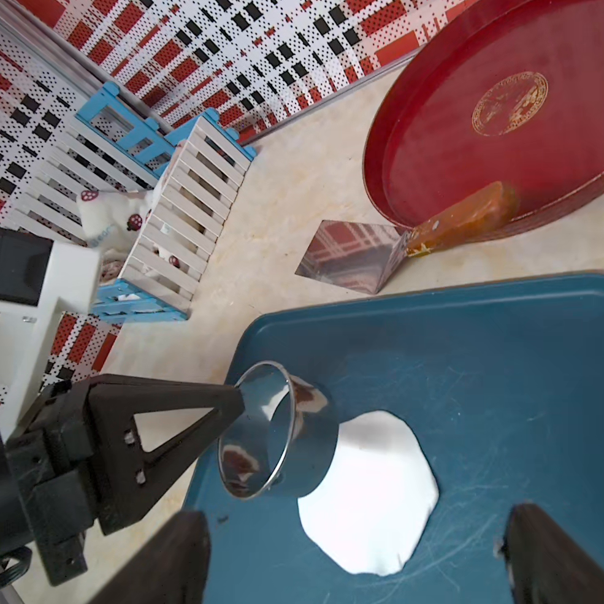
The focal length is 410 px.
In the frame, the small steel cup relative to the blue tray at pixel (512, 368) is on the left.
Measured against the white dough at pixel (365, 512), the small steel cup falls to the left in the image.
Looking at the image, the blue tray at pixel (512, 368) is positioned relative to the white dough in this vertical direction: up.
